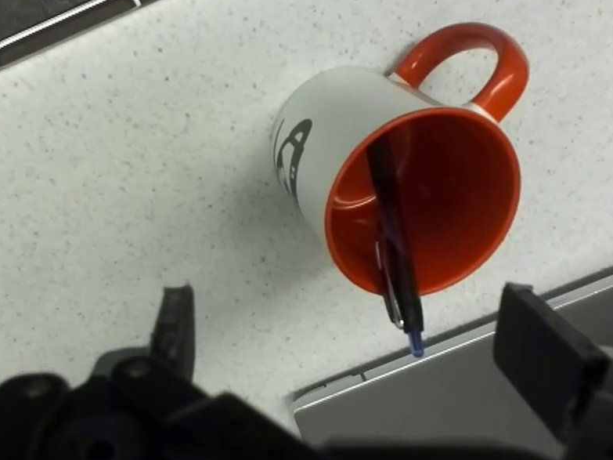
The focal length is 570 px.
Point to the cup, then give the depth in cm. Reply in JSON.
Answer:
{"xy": [333, 135], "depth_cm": 24.4}

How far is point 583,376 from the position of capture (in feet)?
0.429

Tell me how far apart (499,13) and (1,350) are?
338 mm

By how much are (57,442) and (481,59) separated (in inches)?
11.85

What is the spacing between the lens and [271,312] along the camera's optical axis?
361 mm

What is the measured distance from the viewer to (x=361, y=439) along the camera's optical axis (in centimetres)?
40.3

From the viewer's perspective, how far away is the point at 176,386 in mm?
107

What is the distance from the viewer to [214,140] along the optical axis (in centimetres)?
30.7

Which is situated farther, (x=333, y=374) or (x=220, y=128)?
(x=333, y=374)

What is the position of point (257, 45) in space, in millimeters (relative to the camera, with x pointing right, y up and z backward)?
(-26, 94, -293)

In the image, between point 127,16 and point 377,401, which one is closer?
point 127,16

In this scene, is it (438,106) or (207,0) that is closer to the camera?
(438,106)

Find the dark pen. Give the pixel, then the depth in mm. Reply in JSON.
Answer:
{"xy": [401, 276], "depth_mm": 249}

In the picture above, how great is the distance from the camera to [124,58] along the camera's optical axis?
0.277m

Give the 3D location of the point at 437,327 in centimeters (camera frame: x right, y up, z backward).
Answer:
(8.7, -6.6, -40.2)

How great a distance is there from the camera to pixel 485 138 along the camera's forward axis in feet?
0.807

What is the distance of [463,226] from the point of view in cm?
27.7

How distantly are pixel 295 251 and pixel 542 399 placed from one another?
215 millimetres

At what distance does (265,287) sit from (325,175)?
0.135 metres
